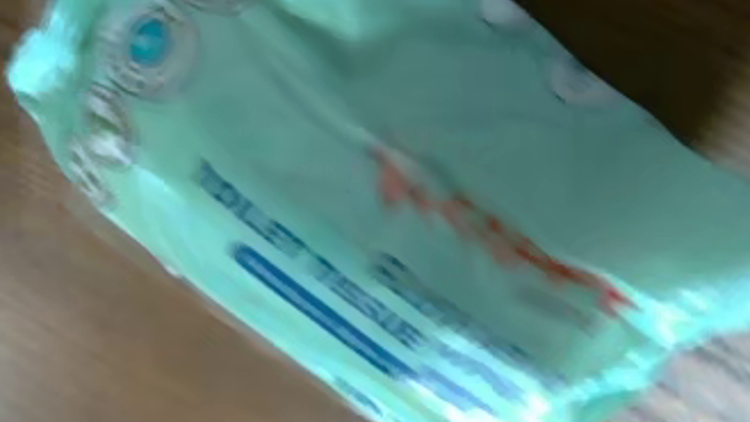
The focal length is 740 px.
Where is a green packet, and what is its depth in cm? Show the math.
Location: (311, 108)
Opposite edges: (305, 368), (541, 29)
Size in pixels = sqrt((541 - 305)**2 + (368 - 29)**2) = 413 px
Physical size ~ 6.5 cm
Depth = focal length * physical size / size in pixels = 740 * 6.5 / 413 = 11.6 cm
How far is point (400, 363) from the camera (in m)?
0.110
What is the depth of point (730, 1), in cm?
11.0
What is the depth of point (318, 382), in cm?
17.9
